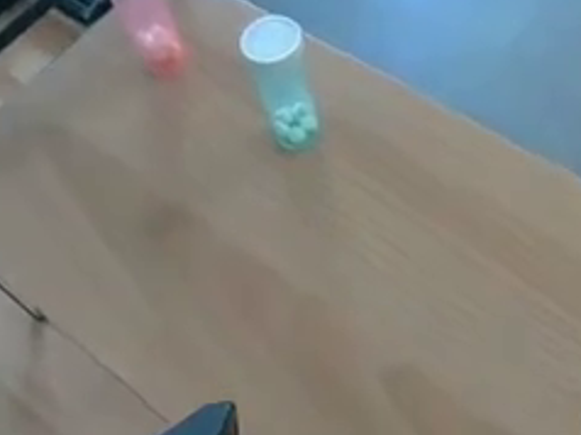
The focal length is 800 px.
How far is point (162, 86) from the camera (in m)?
0.418
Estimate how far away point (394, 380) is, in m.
0.328
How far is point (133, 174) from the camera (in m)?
0.393
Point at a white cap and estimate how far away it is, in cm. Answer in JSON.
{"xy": [272, 37], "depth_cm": 33.5}
